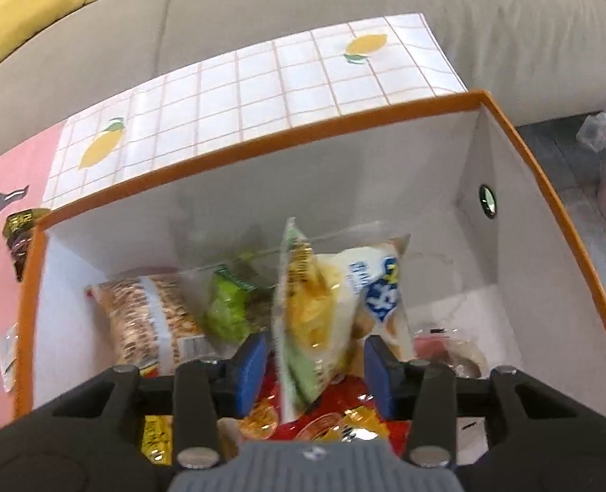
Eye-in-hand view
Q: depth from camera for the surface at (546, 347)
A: About 19.1 cm from the camera.
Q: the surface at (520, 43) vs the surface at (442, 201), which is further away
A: The surface at (520, 43) is further away.
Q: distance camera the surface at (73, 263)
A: About 25.0 cm.
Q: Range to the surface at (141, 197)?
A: It's about 21.9 cm away.
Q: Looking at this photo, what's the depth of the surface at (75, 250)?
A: It's about 24.8 cm away.
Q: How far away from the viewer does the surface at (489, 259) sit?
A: 25.7 cm, roughly.
